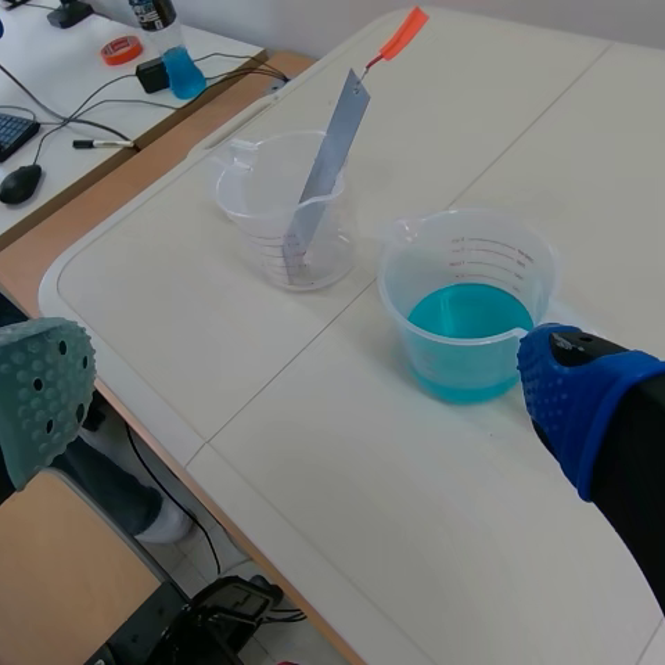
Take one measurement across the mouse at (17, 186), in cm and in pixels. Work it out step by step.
Real span ≈ 8.9 cm
Edges: (3, 201), (38, 167)
Span in pixels = √((38 - 3)² + (201 - 167)²) = 49 px
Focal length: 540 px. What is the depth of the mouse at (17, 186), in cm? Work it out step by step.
Distance = focal length · real span / span in pixels = 540 · 8.9 / 49 = 98.1 cm
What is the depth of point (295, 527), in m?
0.32
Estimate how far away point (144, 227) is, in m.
0.51
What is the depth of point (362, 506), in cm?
31.7
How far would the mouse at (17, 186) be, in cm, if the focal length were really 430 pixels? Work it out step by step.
Distance = focal length · real span / span in pixels = 430 · 8.9 / 49 = 78.1 cm
